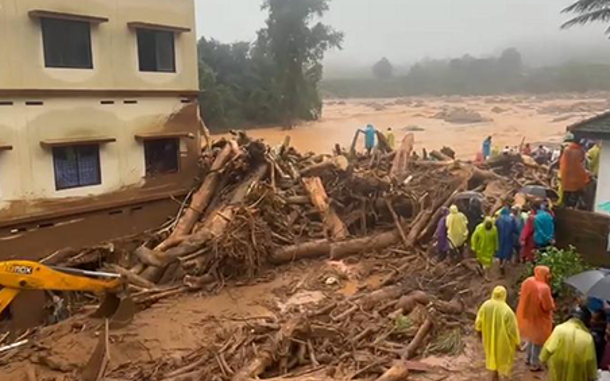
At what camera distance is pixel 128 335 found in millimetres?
10920

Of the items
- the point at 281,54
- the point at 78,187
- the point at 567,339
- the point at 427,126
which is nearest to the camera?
the point at 567,339

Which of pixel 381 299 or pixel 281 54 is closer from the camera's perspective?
pixel 381 299

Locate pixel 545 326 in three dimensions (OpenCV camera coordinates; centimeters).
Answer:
(342, 192, 731)

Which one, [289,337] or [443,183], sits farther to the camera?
[443,183]

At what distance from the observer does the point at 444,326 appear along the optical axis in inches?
373

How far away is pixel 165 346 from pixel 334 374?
14.1 ft

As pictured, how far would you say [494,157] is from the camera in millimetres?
22507

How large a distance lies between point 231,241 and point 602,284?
922 cm

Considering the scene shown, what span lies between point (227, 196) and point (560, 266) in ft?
34.8

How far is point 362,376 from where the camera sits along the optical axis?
7.93 meters

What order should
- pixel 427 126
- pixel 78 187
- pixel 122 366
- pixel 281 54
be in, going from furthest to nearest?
1. pixel 427 126
2. pixel 281 54
3. pixel 78 187
4. pixel 122 366

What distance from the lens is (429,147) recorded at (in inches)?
1814

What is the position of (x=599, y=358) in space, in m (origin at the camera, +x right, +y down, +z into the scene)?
(3.57, 2.03, 6.24)

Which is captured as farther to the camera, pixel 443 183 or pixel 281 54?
pixel 281 54

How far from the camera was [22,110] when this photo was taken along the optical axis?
46.0 feet

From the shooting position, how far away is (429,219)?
1510 centimetres

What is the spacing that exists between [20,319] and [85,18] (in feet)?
27.6

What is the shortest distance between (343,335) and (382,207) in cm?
763

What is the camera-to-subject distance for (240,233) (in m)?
13.9

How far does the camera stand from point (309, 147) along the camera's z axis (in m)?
45.1

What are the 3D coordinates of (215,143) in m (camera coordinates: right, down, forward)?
(-3.37, -1.77, 19.44)

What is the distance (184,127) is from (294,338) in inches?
426
